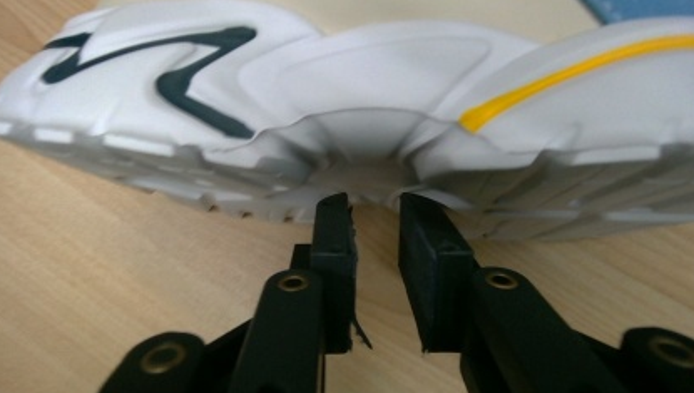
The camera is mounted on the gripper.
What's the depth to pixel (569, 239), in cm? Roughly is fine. 14cm
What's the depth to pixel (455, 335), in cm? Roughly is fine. 7cm
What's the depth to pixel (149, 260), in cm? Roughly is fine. 14cm
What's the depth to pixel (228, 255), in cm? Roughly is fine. 14cm
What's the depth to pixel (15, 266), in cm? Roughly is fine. 14cm
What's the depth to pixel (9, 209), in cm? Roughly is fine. 15cm
